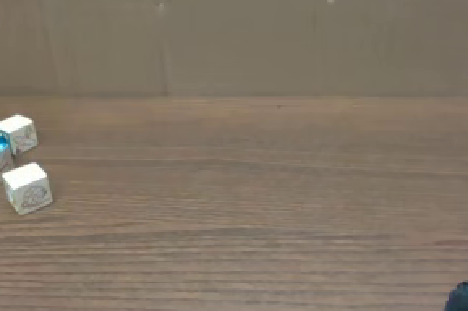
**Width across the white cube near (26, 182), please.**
Something like 3.4 cm.

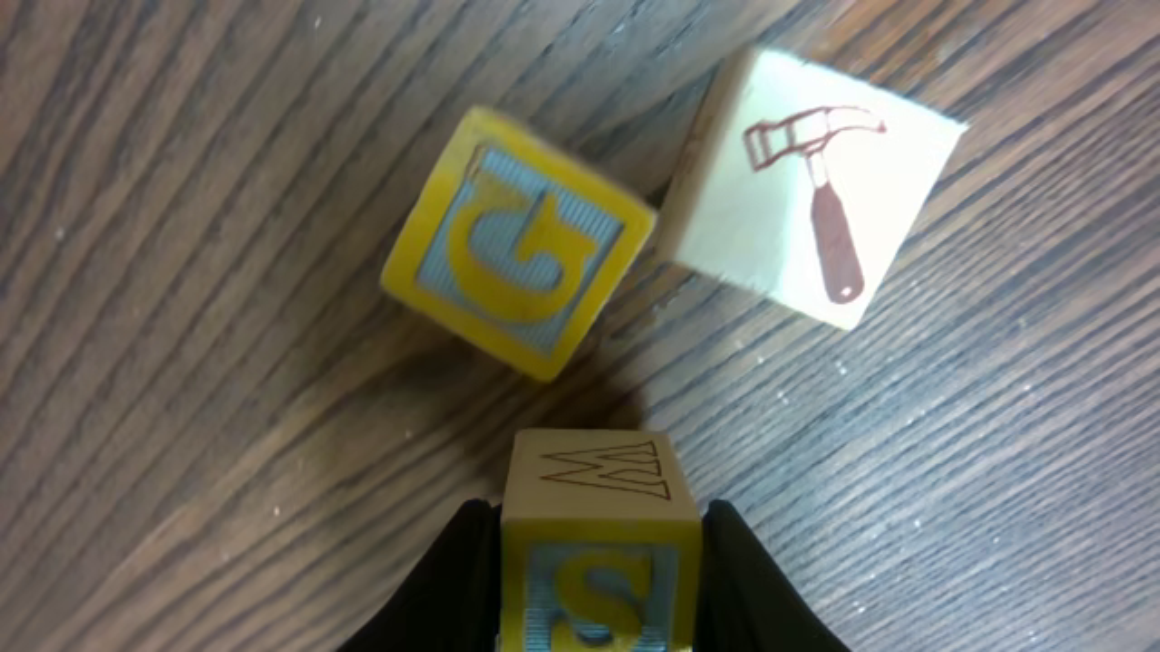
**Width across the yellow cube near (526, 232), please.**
Something like 3.0 cm.

